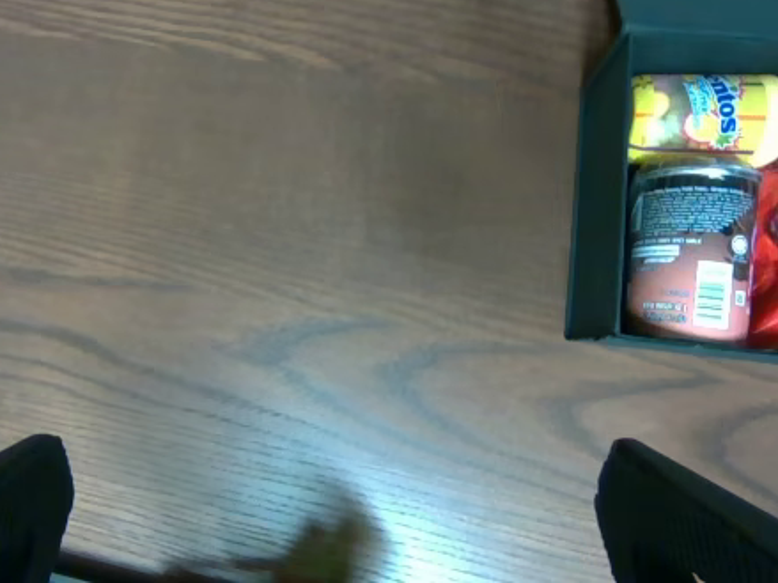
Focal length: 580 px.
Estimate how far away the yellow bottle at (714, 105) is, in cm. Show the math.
True size ≈ 4.9 cm
Endpoints: (712, 152), (716, 74)
Size in pixels = √((716 − 712)² + (152 − 74)²) = 78 px
Distance = focal length × true size ÷ size in pixels = 580 × 4.9 ÷ 78 = 36.4 cm
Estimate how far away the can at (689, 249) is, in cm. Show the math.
True size ≈ 10.6 cm
Endpoints: (682, 337), (697, 158)
Size in pixels = √((697 − 682)² + (337 − 158)²) = 180 px
Distance = focal length × true size ÷ size in pixels = 580 × 10.6 ÷ 180 = 34.2 cm
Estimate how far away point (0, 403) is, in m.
0.428
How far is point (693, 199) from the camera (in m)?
0.331
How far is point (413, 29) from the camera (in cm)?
43.4
